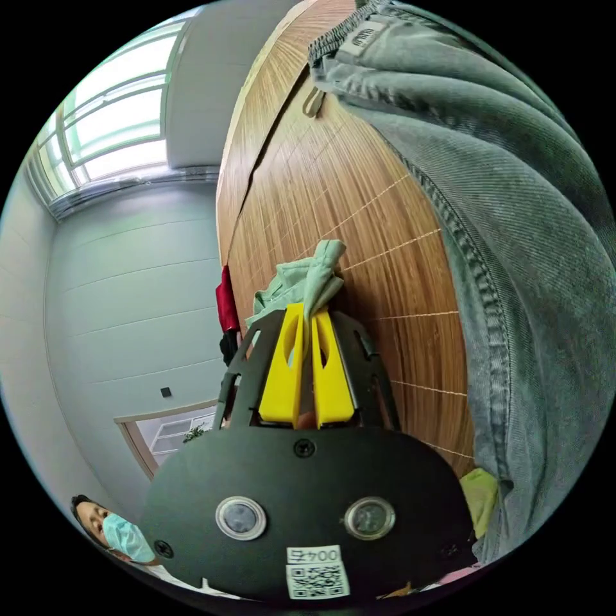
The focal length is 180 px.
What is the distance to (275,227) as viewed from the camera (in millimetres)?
376

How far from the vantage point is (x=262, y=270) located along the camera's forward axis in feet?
1.64

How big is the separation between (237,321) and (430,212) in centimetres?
116.8

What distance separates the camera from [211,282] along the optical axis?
1.99 m

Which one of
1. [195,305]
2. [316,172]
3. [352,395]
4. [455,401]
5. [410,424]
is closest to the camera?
[352,395]

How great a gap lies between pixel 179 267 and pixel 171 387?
4.739 ft

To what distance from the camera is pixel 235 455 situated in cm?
4.1

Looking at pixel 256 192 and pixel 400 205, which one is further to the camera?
pixel 256 192

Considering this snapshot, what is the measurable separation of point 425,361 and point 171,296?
2.39 meters

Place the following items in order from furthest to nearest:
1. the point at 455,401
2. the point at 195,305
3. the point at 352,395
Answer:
the point at 195,305, the point at 455,401, the point at 352,395

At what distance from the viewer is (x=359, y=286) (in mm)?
208

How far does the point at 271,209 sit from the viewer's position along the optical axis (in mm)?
379

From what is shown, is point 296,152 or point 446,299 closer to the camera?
point 446,299

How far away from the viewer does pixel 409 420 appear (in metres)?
0.17

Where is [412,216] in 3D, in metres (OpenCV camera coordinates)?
(0.090, -0.087, 0.131)

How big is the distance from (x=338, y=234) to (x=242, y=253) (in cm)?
59.7

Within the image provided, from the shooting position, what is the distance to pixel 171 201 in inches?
67.49

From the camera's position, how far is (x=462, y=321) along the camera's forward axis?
0.11 meters

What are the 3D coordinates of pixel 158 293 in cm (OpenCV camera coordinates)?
(-180.9, -24.7, 165.2)

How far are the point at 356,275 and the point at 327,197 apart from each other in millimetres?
121

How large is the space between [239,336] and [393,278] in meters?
1.10

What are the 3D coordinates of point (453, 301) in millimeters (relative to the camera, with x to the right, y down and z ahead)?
(115, -11, 118)

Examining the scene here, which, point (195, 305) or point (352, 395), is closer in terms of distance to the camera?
point (352, 395)
